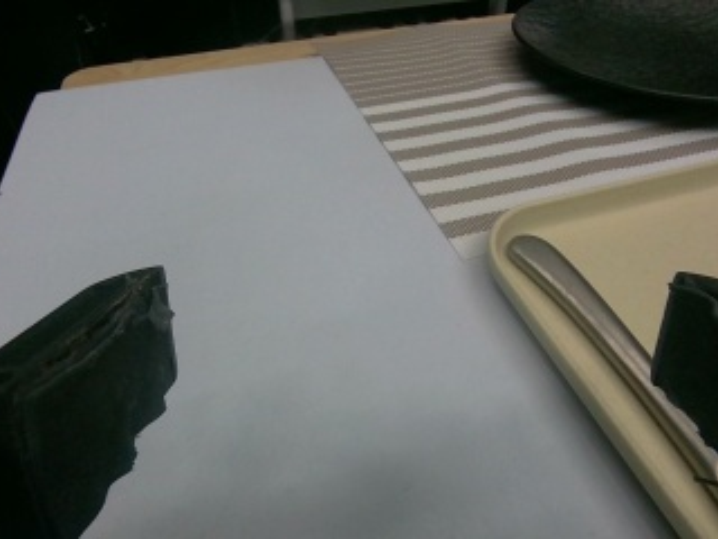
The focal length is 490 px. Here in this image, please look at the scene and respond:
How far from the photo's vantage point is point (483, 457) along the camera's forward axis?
14.9 centimetres

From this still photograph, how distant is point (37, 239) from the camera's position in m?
0.229

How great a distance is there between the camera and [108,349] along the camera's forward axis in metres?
0.068

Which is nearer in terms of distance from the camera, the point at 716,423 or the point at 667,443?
the point at 716,423

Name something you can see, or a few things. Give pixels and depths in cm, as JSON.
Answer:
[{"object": "pale worktop", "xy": [229, 279], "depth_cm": 20.6}]

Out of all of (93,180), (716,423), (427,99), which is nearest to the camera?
(716,423)

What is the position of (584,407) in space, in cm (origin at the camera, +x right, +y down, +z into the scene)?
(7.5, 4.6, 15.9)

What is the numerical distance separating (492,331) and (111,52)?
1715 mm

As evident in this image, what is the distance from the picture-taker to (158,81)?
35.1 centimetres

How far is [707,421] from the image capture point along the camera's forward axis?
0.077m

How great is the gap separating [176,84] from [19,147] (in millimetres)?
109

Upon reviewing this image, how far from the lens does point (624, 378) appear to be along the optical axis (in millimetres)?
160

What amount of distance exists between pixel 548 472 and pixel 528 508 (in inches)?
0.52

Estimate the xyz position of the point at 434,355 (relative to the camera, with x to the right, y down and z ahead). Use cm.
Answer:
(2.7, 3.1, 17.5)

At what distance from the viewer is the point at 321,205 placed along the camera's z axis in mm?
240

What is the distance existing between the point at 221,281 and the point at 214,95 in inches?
7.16

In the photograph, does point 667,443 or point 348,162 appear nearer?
point 667,443

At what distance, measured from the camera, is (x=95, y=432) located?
6.6 cm
